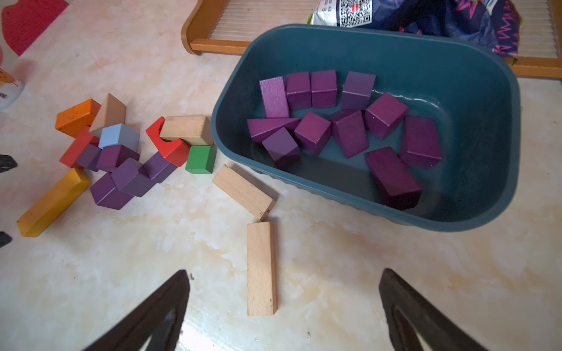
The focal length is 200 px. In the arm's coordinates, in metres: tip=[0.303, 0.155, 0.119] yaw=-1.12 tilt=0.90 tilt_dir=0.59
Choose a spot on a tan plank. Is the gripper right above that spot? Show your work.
Tan plank: pixel (261, 267)
Spot straight below the gripper: (302, 273)
Error right in the picture ≈ -0.037 m
Error up in the picture ≈ 0.004 m
Picture right, in the arm's axes = (cos(yaw), sin(yaw)) = (cos(-1.12), sin(-1.12)) = (0.436, -0.900)
Picture up, in the arm's axes = (-sin(yaw), cos(yaw)) = (0.900, 0.436)
Move = error right * picture right + error up * picture up = -0.037 * (0.436, -0.900) + 0.004 * (0.900, 0.436) = (-0.013, 0.035) m
Goal = tip + move = (0.303, 0.155) + (-0.013, 0.035) = (0.290, 0.190) m
Length of the move = sqrt((-0.013)^2 + 0.035^2) = 0.037 m
Lined up (within 0.02 m)? 0.037 >= 0.02, so no
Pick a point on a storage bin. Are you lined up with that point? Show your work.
Storage bin: pixel (486, 194)
Spot straight below the gripper: (302, 273)
Error right in the picture ≈ 0.137 m
Error up in the picture ≈ 0.049 m
Picture right, in the arm's axes = (cos(yaw), sin(yaw)) = (cos(-1.12), sin(-1.12)) = (0.436, -0.900)
Picture up, in the arm's axes = (-sin(yaw), cos(yaw)) = (0.900, 0.436)
Move = error right * picture right + error up * picture up = 0.137 * (0.436, -0.900) + 0.049 * (0.900, 0.436) = (0.104, -0.102) m
Goal = tip + move = (0.303, 0.155) + (0.104, -0.102) = (0.407, 0.053) m
Length of the move = sqrt(0.104^2 + (-0.102)^2) = 0.146 m
Lined up (within 0.02 m)? 0.146 >= 0.02, so no
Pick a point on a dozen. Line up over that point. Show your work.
Dozen: pixel (349, 130)
Spot straight below the gripper: (302, 273)
Error right in the picture ≈ 0.057 m
Error up in the picture ≈ 0.128 m
Picture right, in the arm's axes = (cos(yaw), sin(yaw)) = (cos(-1.12), sin(-1.12)) = (0.436, -0.900)
Picture up, in the arm's axes = (-sin(yaw), cos(yaw)) = (0.900, 0.436)
Move = error right * picture right + error up * picture up = 0.057 * (0.436, -0.900) + 0.128 * (0.900, 0.436) = (0.140, 0.005) m
Goal = tip + move = (0.303, 0.155) + (0.140, 0.005) = (0.443, 0.160) m
Length of the move = sqrt(0.140^2 + 0.005^2) = 0.140 m
Lined up to begin with (within 0.02 m)? 0.140 >= 0.02, so no
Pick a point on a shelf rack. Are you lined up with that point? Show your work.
Shelf rack: pixel (212, 46)
Spot straight below the gripper: (302, 273)
Error right in the picture ≈ -0.125 m
Error up in the picture ≈ 0.293 m
Picture right, in the arm's axes = (cos(yaw), sin(yaw)) = (cos(-1.12), sin(-1.12)) = (0.436, -0.900)
Picture up, in the arm's axes = (-sin(yaw), cos(yaw)) = (0.900, 0.436)
Move = error right * picture right + error up * picture up = -0.125 * (0.436, -0.900) + 0.293 * (0.900, 0.436) = (0.209, 0.240) m
Goal = tip + move = (0.303, 0.155) + (0.209, 0.240) = (0.512, 0.395) m
Length of the move = sqrt(0.209^2 + 0.240^2) = 0.318 m
Lined up (within 0.02 m)? 0.318 >= 0.02, so no
